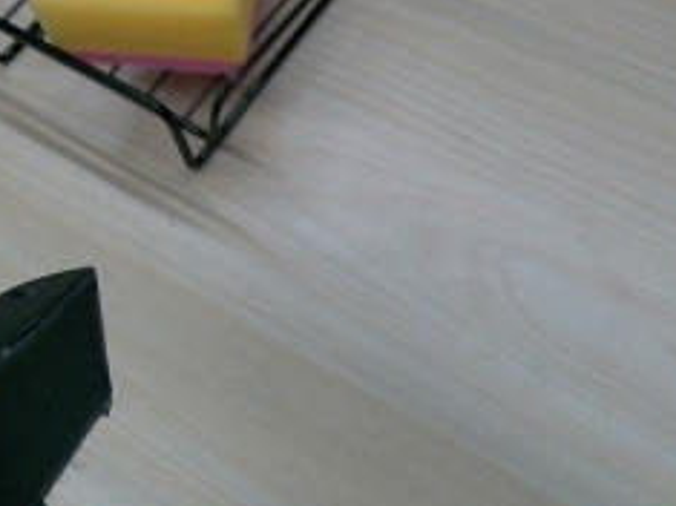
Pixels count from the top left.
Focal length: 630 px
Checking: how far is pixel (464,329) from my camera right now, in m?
0.23 m

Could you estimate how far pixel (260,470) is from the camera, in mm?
210 mm

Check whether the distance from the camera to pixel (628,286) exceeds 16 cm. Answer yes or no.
Yes

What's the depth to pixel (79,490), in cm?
21 cm

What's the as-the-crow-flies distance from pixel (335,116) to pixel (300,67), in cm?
3 cm

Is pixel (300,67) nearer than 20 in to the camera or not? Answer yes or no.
Yes

